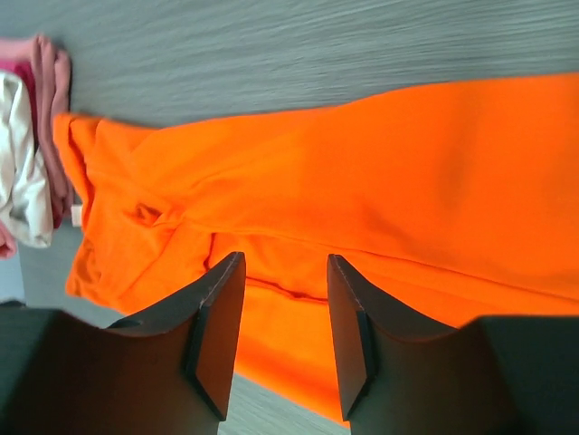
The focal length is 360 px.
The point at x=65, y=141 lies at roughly 400 mm from the camera.
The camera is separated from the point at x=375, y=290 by 99 mm.
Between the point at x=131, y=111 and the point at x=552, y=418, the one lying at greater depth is the point at x=131, y=111.
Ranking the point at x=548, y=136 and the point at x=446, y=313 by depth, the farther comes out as the point at x=446, y=313.
